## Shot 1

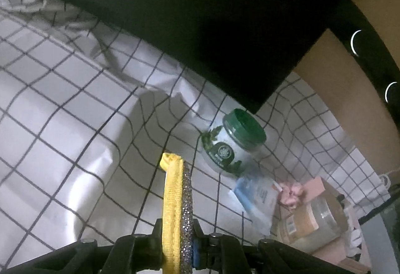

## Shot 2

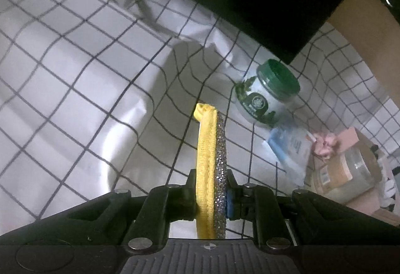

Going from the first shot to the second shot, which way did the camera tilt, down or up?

Down

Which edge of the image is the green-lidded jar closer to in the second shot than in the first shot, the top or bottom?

Top

